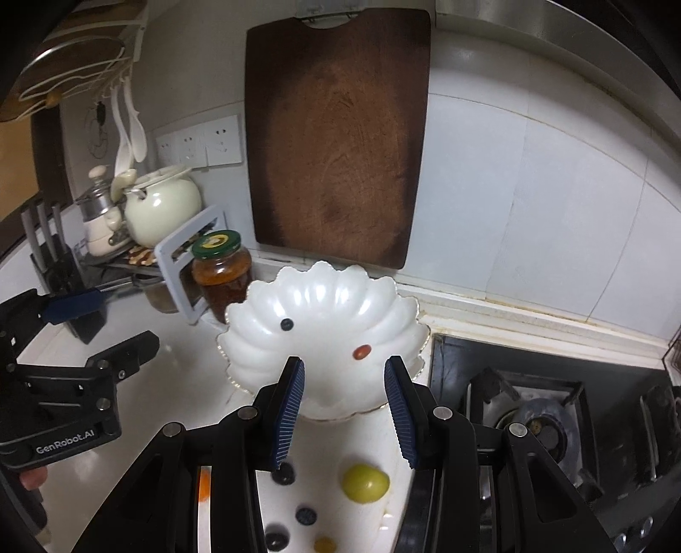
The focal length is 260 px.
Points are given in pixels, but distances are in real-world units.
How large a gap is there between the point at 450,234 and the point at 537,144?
0.652 feet

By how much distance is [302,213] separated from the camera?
1.293 ft

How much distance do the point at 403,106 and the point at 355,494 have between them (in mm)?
434

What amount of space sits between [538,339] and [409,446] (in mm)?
478

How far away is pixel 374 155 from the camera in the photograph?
0.31m

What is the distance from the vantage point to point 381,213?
354 millimetres

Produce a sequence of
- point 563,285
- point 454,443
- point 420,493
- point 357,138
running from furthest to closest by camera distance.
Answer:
point 563,285, point 357,138, point 420,493, point 454,443

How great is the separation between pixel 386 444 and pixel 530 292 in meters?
0.35

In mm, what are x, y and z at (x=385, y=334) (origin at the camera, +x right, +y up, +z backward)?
(64, -65, -399)

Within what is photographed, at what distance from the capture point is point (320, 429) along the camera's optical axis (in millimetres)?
292

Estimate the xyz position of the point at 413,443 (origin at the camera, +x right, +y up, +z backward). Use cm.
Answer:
(2.1, -4.7, -6.9)

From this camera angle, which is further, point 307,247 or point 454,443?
point 307,247

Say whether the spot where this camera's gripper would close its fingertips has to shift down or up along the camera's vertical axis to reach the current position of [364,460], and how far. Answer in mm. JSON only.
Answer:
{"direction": "down", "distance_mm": 158}

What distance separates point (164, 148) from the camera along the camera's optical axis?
0.41 meters

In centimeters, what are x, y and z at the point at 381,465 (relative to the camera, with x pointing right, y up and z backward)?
(4.4, -20.0, -25.3)

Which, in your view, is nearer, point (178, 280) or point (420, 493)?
point (420, 493)

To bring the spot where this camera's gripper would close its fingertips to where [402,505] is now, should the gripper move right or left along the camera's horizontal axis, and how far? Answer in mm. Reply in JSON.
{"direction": "right", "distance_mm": 63}

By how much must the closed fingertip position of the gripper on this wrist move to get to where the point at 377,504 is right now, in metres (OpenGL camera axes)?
(0.035, -0.193, -0.085)

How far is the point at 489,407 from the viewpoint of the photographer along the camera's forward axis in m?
0.29

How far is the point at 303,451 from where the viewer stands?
0.27 metres

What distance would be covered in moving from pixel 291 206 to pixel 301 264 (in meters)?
0.14

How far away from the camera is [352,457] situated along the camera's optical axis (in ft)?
0.86

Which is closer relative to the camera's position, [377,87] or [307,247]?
[377,87]

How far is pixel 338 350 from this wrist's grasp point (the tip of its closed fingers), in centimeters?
26.1

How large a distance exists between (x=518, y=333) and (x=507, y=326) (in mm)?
30

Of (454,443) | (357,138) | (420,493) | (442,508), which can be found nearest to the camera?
(442,508)

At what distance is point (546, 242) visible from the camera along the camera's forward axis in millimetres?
316
